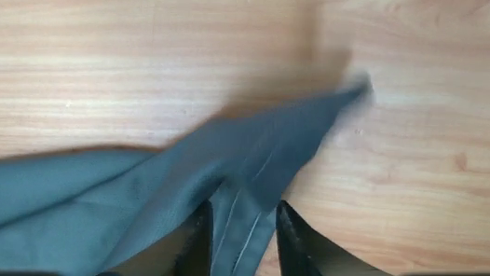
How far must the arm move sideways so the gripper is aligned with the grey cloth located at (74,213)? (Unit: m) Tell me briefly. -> For the grey cloth: 0.101 m to the left.
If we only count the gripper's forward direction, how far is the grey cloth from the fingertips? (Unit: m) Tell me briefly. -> Estimated 0.032 m.
